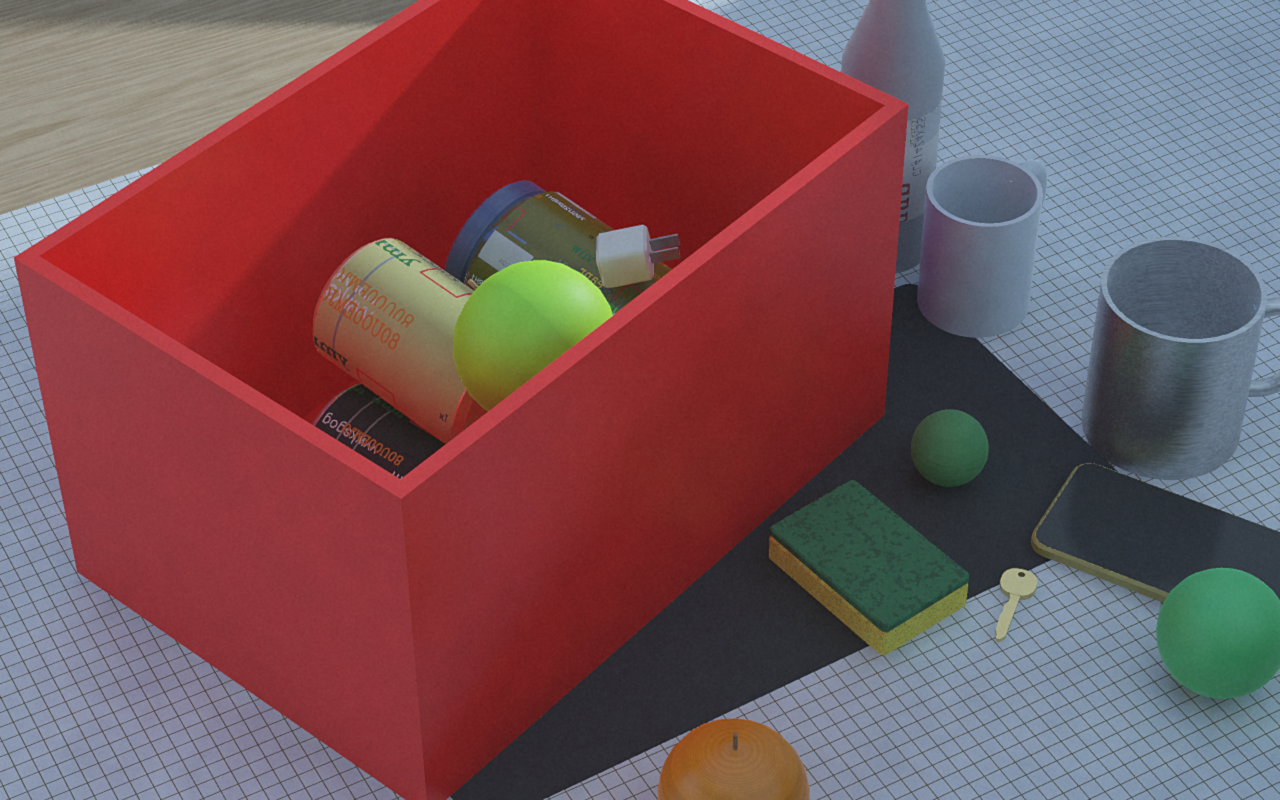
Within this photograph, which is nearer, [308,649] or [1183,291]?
[308,649]

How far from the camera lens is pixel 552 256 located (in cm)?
147.3

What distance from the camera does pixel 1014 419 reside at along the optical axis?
1.575 m

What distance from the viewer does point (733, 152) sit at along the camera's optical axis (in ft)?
5.015

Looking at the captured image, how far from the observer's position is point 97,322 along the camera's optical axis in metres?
1.317

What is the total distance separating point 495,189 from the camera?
1.623 metres

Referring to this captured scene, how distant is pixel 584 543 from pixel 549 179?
0.354 meters

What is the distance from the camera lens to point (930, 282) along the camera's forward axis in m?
1.620

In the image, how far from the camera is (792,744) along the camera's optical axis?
139.8 cm

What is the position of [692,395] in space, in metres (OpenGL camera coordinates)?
(0.026, 0.002, -1.385)

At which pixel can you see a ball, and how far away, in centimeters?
(949, 448), 150.5 centimeters

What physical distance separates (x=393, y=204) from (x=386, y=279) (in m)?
0.127

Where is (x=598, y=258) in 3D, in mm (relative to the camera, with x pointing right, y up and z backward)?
(-22, 74, -1438)

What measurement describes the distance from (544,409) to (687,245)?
34.3cm

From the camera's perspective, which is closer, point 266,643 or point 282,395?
point 266,643

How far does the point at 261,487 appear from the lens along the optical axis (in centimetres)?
129.6

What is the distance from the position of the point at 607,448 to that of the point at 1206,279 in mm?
401

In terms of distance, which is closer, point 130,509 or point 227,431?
point 227,431

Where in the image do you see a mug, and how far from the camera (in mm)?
[980,244], 1580 mm
